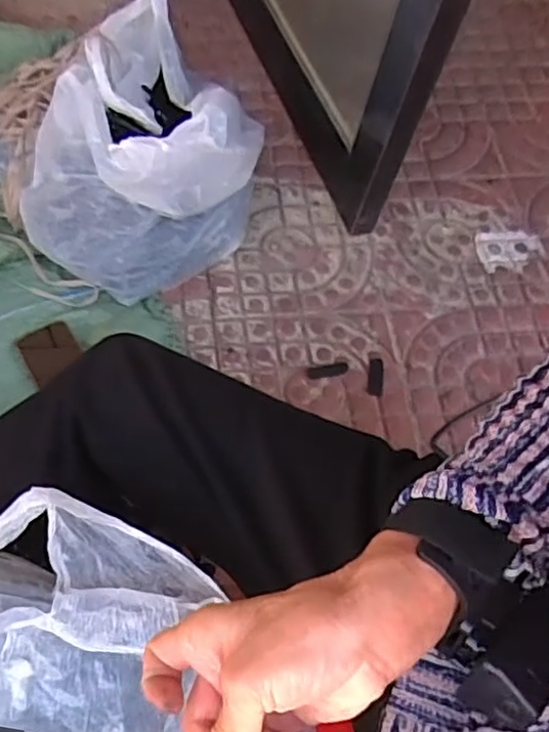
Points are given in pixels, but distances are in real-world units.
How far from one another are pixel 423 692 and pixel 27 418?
1.348 feet

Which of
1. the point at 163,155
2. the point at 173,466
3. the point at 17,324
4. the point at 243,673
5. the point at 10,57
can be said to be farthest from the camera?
the point at 10,57

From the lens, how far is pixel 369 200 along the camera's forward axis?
0.96 meters

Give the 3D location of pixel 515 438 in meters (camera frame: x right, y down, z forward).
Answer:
(0.110, 0.036, 0.327)

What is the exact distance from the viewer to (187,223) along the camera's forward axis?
940mm

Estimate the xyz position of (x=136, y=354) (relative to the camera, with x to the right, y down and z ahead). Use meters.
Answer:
(-0.118, -0.009, 0.549)

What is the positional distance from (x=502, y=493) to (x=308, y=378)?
0.62 meters

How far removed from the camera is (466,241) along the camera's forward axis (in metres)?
1.18

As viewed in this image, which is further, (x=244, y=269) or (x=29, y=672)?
(x=244, y=269)

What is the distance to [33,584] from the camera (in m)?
0.41

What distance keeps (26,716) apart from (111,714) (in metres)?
0.05

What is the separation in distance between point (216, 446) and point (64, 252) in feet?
1.66

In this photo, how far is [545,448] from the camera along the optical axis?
32.3cm

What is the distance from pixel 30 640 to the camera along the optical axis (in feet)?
1.23

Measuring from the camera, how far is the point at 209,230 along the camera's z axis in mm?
967

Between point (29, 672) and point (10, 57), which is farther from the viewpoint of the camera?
point (10, 57)

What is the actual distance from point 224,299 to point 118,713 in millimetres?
680

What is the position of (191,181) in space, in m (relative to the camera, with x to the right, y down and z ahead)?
(-0.110, -0.227, 0.857)

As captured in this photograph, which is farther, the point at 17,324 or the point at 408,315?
the point at 408,315

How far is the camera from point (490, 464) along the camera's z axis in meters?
0.32

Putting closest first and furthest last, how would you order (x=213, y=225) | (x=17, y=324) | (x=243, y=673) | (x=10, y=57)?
(x=243, y=673) → (x=17, y=324) → (x=213, y=225) → (x=10, y=57)

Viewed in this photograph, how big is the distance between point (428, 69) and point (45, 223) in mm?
496

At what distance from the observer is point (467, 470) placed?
1.041ft
